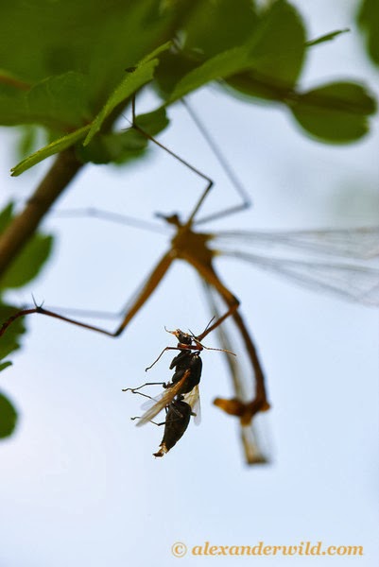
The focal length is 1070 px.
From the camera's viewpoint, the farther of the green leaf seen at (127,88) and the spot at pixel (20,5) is the spot at pixel (20,5).
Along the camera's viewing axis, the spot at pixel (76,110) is 4 in out.
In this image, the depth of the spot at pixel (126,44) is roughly 4 in.
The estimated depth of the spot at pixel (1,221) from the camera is 4 in.
